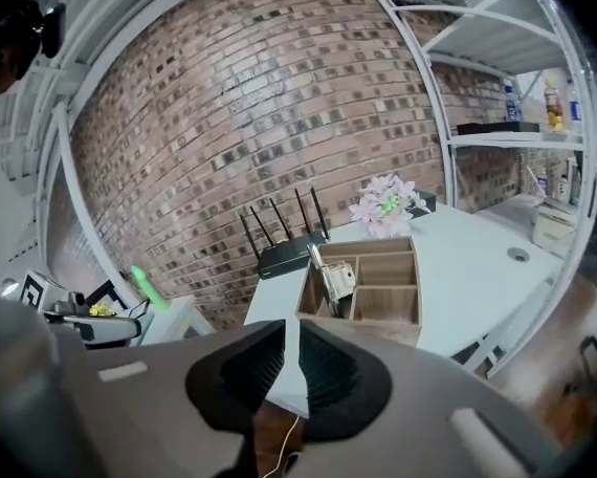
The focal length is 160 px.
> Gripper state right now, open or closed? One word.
Closed
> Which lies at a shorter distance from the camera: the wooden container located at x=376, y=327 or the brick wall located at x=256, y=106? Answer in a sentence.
Of the brick wall located at x=256, y=106 and the wooden container located at x=376, y=327, the one nearer the lens is the wooden container.
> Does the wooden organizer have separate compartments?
Yes, it has several.
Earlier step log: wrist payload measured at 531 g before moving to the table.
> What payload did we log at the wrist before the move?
531 g
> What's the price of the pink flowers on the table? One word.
Unknown
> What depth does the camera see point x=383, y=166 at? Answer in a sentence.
Relative to the camera, point x=383, y=166 sits at a depth of 59.3 centimetres.
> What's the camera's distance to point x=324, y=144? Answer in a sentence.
Relative to the camera, point x=324, y=144 sits at a depth of 57.4 centimetres.
